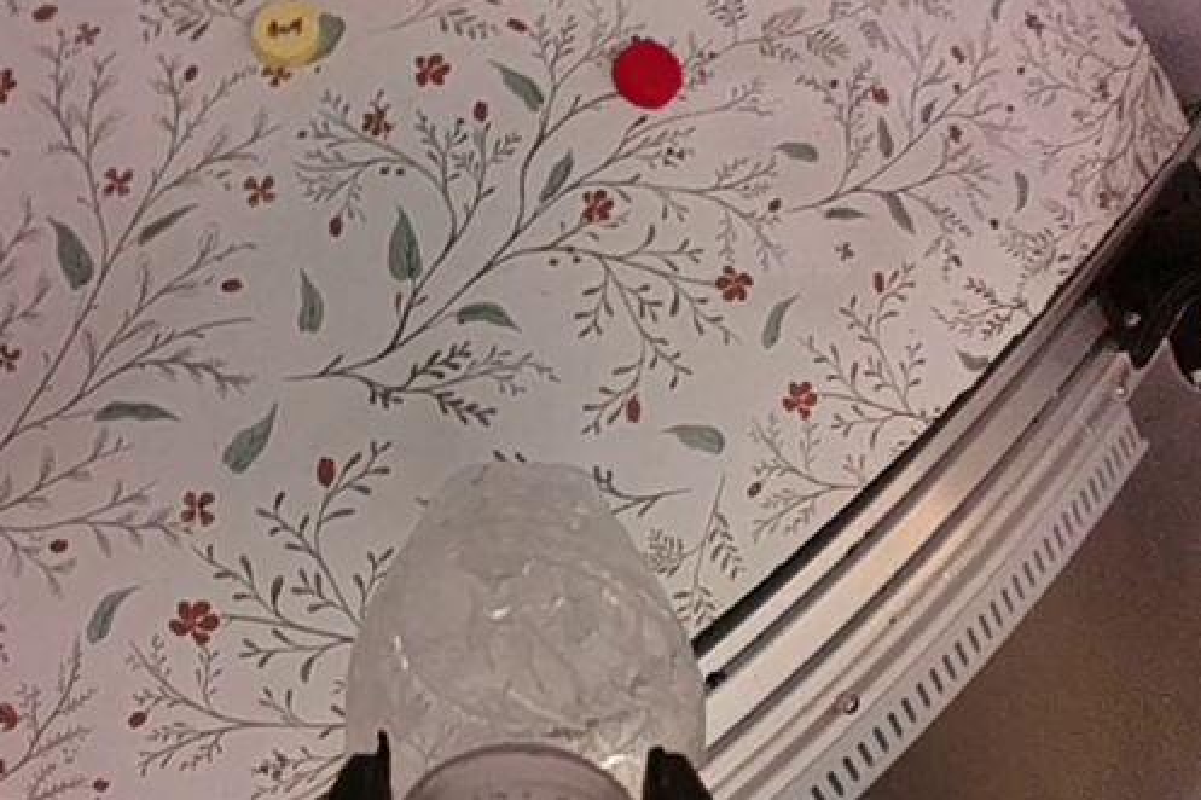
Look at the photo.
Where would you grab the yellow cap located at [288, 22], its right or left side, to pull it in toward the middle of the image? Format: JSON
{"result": "right"}
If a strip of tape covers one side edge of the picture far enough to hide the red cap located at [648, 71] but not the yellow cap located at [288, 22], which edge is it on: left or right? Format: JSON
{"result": "right"}
